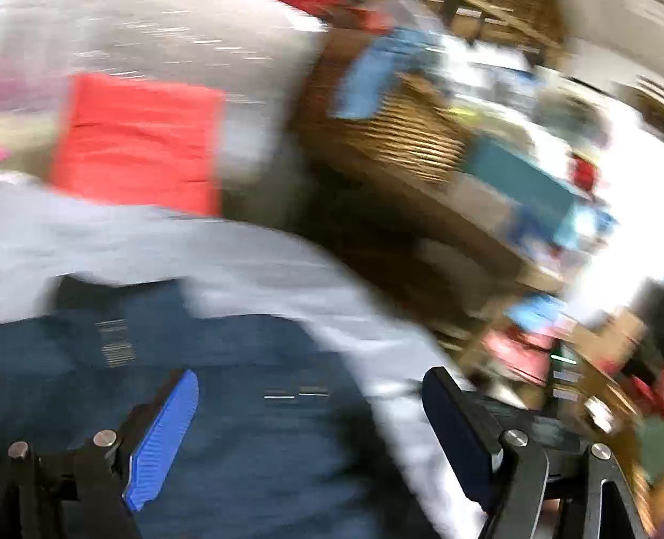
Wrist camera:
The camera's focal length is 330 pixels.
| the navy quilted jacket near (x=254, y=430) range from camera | 283 mm. |
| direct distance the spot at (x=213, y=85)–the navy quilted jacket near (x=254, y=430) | 821 mm. |
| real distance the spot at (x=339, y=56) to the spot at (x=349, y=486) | 845 mm. |
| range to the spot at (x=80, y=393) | 216 mm. |
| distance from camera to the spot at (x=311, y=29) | 747 mm. |
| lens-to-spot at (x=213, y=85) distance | 735 mm. |
